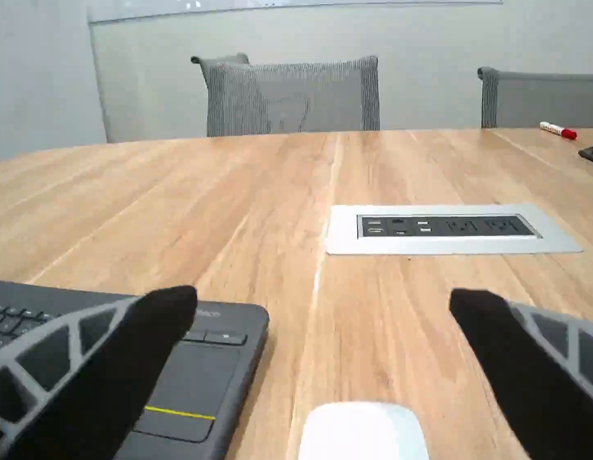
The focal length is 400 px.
[request] When you look at this picture and think about how far things are from the camera, which would you say is nearer, the point at column 502, row 347 or the point at column 393, row 49?
A: the point at column 393, row 49
B: the point at column 502, row 347
[reply] B
[request] From this vantage point, how far off is the point at column 492, row 122?
A: 140.3 cm
B: 63.1 cm
C: 94.1 cm
D: 42.4 cm
[reply] C
[request] I'm checking: the point at column 499, row 77 further than 190 cm from the camera?
A: Yes
B: No
[reply] B
